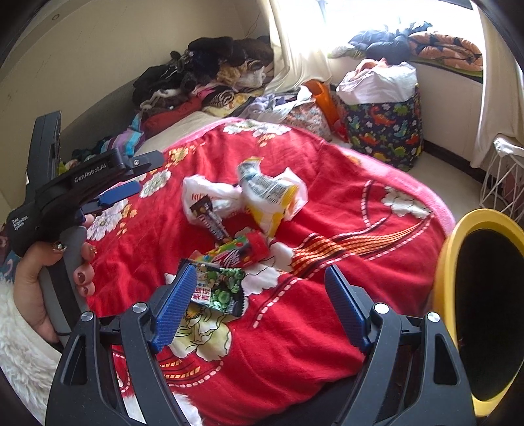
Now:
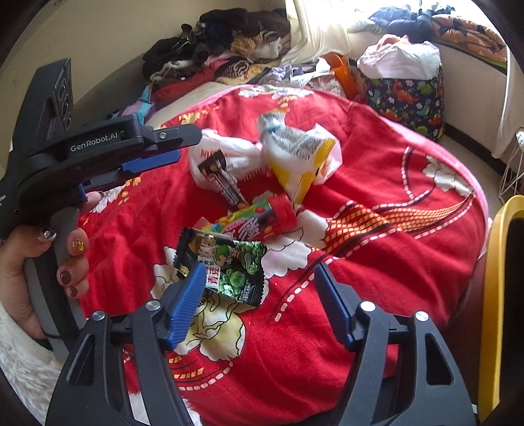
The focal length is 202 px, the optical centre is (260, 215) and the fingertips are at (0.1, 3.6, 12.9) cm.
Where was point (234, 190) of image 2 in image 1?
[219, 228]
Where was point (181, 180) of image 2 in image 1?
[175, 216]
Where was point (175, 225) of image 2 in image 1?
[172, 256]
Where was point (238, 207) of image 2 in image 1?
[223, 241]
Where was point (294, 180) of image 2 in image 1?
[267, 219]
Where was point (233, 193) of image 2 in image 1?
[219, 230]
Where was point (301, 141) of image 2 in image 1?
[271, 188]
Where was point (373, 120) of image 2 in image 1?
[338, 158]
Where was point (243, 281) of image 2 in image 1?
[228, 298]
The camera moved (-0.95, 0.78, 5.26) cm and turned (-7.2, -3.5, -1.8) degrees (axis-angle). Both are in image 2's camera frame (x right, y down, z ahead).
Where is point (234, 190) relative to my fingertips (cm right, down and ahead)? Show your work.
Match in image 1: (219, 228)
Lens distortion: small
Without the rotation = (219, 228) rotated by (7.2, 3.5, 1.8) degrees = (232, 201)
Disparity in y = 201 − 190 = 11 px
Pixels from centre = 201 − 215 = -14 px
Depth = (focal length × move down − pixels from centre × move ahead) ÷ disparity = (202 × 0.78 − (-14) × 5.26) ÷ 11 = (157.56 − (-73.64)) ÷ 11 = 231.2 ÷ 11 = 21.0 cm
Right of the camera = (x − centre x) × depth ÷ focal length = (234 − 260) × 21.0 ÷ 202 = -2.7 cm
Down from the camera = (y − centre y) × depth ÷ focal length = (190 − 215) × 21.0 ÷ 202 = -2.6 cm
From the fingertips = (right, down, depth) − fingertips = (-2.7, -2.6, 21.0) − (0.1, 3.6, 12.9) = (-2.8, -6.2, 8.1) cm
Is that point where the fingertips would close? no
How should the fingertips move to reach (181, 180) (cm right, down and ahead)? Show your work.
Match in image 1: (175, 216)
Lens distortion: small
Without the rotation = (175, 216) rotated by (7.2, 3.5, 1.8) degrees = (189, 188)
Disparity in x = 189 − 181 = 8 px, too small to triangulate
Depth ≈ 27.2 cm
Right of the camera ≈ -11.4 cm
Down from the camera ≈ -5.1 cm
From the fingertips = (right, down, depth) − fingertips = (-11.4, -5.1, 27.2) − (0.1, 3.6, 12.9) = (-11.5, -8.7, 14.3) cm
Is that point where the fingertips would close? no
